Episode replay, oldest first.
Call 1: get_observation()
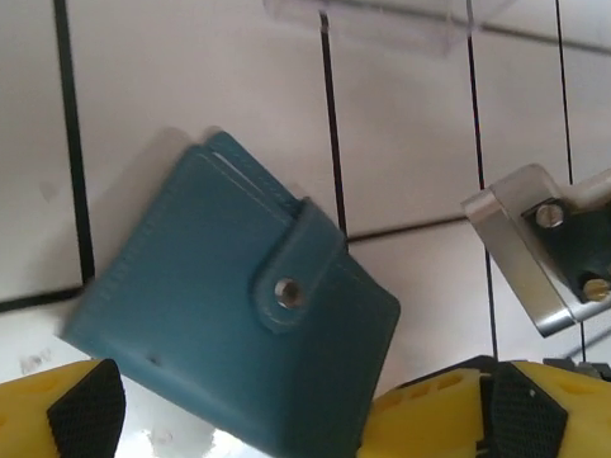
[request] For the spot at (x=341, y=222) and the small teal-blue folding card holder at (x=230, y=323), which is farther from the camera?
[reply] spot at (x=341, y=222)
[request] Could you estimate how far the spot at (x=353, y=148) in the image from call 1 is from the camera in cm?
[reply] 20.9
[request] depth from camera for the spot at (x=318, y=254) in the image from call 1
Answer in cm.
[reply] 17.4
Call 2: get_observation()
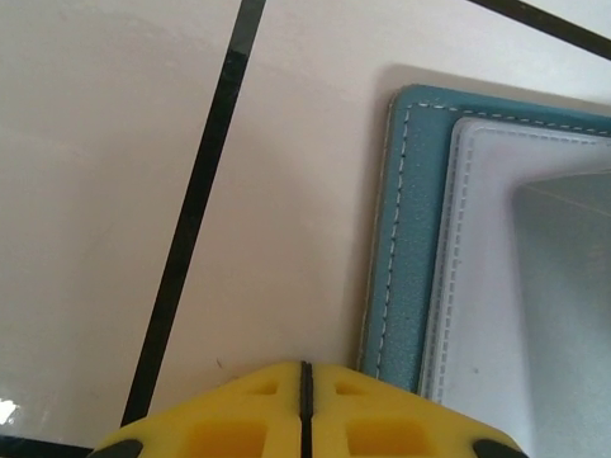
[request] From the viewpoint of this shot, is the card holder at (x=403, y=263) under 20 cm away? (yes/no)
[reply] yes
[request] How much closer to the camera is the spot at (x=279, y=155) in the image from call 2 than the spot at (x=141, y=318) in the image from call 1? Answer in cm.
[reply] 5.1
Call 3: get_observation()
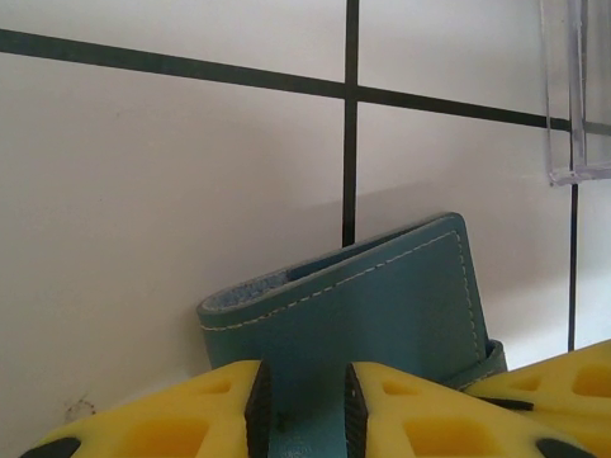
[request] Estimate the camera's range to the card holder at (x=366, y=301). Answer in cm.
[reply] 11.0
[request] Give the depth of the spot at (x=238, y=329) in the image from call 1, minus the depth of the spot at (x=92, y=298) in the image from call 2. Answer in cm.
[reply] 7.2
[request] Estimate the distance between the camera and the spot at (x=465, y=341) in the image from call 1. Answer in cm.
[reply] 25.7
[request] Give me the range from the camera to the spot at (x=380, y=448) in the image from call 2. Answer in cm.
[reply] 7.4
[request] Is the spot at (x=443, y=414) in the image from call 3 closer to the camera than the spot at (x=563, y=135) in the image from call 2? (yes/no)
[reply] yes
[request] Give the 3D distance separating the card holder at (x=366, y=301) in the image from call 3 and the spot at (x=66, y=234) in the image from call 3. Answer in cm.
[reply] 6.2
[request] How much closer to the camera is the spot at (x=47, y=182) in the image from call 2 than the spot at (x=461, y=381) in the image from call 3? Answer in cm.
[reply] 4.5
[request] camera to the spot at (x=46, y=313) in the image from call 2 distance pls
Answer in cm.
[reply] 8.3
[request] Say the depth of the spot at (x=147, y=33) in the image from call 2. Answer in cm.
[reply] 8.0
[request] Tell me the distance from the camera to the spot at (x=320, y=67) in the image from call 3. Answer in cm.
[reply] 11.8
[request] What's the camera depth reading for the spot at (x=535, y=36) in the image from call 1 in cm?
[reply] 29.8
